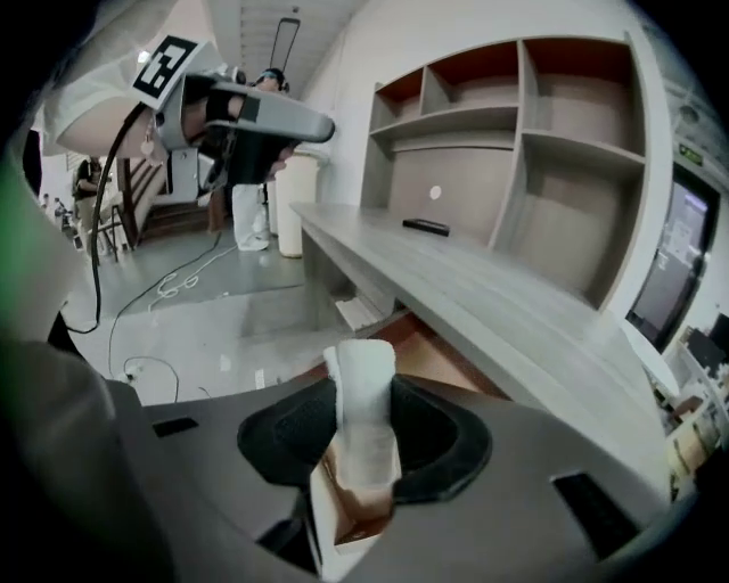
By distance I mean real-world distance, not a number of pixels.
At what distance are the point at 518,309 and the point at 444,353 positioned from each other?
107mm

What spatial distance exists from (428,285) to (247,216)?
133.9cm

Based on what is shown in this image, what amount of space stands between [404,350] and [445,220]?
1.730 ft

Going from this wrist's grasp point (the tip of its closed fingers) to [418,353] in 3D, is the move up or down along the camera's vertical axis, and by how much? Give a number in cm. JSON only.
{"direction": "down", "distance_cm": 3.2}

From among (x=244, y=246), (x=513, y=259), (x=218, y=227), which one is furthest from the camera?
(x=218, y=227)

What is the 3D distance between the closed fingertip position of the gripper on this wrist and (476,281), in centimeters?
14.7

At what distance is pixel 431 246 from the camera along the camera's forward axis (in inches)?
10.36

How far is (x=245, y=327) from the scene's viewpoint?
2.418 feet

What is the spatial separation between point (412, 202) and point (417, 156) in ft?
0.633

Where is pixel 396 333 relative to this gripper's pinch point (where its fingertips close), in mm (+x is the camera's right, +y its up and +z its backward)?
(45, -3, -106)

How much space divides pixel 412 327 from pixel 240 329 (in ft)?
2.836

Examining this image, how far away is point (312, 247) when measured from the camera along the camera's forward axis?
0.683 m

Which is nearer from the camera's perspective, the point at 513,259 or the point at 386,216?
the point at 513,259

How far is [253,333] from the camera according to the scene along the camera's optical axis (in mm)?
771

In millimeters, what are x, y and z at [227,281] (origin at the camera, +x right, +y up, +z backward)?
(-721, 37, -743)

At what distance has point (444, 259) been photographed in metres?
0.213

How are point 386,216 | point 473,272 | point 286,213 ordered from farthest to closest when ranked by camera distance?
point 286,213 → point 386,216 → point 473,272

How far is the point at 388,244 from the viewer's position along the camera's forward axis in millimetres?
234

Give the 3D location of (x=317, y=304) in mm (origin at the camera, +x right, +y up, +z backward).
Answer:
(-246, -78, -829)

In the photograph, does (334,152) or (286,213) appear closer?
(286,213)

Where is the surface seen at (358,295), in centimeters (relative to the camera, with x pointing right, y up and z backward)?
(-4.3, -3.3, -84.6)

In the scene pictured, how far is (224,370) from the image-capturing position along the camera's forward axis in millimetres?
568

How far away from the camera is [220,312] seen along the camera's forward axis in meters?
0.655

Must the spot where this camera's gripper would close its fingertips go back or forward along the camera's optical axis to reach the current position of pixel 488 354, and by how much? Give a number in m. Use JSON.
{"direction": "back", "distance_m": 0.029}

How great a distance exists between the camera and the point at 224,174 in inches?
5.16

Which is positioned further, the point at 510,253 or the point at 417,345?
the point at 510,253

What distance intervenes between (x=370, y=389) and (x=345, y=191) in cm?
131.0
